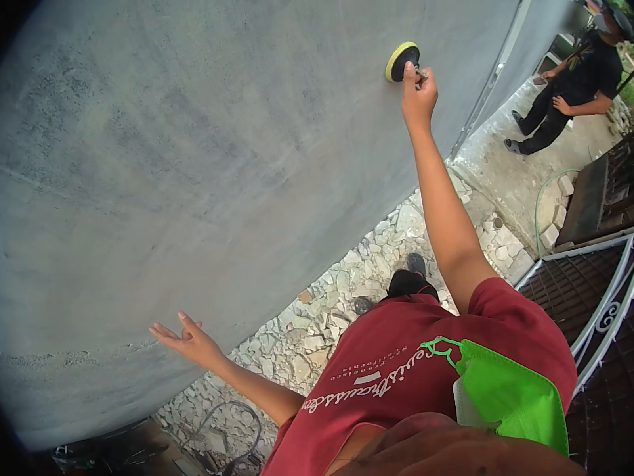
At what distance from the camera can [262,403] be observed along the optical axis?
1.305 feet

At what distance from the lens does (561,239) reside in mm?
1118

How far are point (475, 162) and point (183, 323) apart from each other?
73.43 inches

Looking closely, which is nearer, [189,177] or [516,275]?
[189,177]

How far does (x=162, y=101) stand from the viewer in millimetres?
177

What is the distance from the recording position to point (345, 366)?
1.101ft

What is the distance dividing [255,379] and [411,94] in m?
0.614

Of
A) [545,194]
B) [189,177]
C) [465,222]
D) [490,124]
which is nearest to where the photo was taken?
[189,177]

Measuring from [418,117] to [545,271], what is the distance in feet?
5.067

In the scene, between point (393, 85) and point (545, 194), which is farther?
point (545, 194)

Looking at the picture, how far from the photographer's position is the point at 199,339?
39.8cm

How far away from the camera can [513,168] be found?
4.467 ft

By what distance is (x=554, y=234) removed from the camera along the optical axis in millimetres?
1181

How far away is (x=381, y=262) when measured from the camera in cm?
154.6

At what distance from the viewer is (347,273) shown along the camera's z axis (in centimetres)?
155.5

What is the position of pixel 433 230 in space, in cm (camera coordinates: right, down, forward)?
(21.5, -1.4, 41.3)

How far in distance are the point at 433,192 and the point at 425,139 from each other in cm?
9.9

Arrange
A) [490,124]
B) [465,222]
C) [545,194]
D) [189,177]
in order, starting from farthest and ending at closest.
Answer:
[490,124]
[545,194]
[465,222]
[189,177]

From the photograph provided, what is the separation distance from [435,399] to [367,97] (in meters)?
0.484

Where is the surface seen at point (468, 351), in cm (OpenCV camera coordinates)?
(13.4, 10.3, 17.0)

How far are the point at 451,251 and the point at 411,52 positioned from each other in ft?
1.239

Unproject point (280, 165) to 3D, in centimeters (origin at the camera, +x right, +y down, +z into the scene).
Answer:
(-6.4, -12.7, 41.3)

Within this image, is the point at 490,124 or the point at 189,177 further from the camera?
the point at 490,124
